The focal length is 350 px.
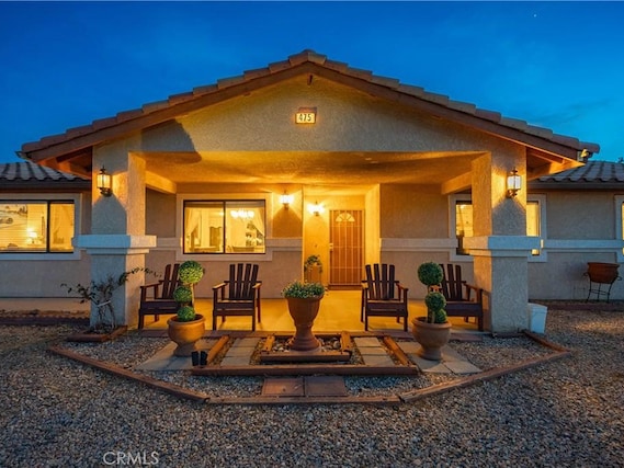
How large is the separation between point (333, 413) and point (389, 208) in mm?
5493

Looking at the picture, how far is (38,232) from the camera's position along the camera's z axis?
7830mm

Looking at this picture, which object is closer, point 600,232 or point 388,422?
point 388,422

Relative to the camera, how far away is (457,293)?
18.2ft

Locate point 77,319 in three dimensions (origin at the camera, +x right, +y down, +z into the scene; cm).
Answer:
(-387, 141, 570)

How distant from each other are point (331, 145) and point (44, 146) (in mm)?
3968

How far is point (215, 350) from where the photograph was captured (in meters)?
4.18

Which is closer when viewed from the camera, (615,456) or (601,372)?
(615,456)

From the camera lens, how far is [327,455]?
7.74 ft

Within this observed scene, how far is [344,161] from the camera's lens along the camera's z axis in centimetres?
562

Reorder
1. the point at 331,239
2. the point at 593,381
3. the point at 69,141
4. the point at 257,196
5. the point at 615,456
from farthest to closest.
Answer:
the point at 331,239
the point at 257,196
the point at 69,141
the point at 593,381
the point at 615,456

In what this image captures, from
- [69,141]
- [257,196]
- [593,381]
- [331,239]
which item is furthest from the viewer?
[331,239]

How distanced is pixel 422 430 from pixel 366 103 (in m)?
4.13

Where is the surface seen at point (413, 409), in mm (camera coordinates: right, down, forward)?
(868, 1493, 2988)

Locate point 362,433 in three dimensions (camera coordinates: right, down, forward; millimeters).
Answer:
(377, 1494, 2622)

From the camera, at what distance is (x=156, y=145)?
198 inches

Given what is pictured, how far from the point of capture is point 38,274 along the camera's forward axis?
7695mm

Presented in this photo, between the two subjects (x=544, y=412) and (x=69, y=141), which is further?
(x=69, y=141)

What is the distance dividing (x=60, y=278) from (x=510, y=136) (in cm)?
913

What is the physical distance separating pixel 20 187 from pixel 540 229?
11338 millimetres

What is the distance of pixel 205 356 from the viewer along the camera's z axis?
3643 millimetres

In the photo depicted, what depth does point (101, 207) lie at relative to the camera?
5054mm

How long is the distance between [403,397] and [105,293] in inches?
167
